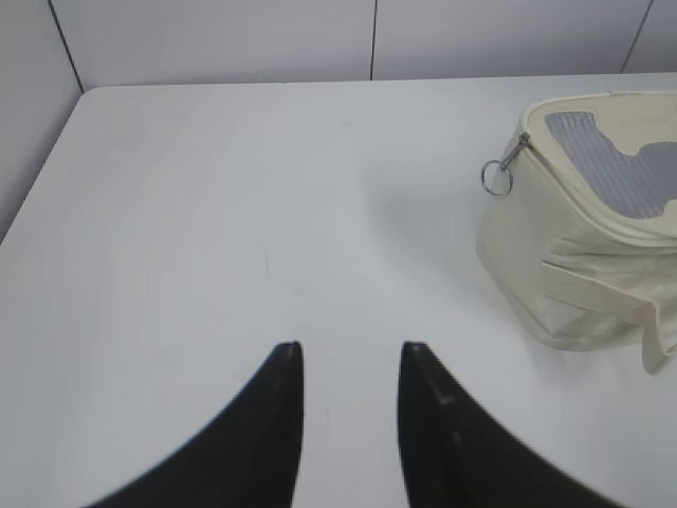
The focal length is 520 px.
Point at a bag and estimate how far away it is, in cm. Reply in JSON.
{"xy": [577, 240], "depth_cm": 34.3}
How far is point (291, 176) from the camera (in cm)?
55.9
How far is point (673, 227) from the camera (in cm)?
32.0
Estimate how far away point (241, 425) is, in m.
0.082
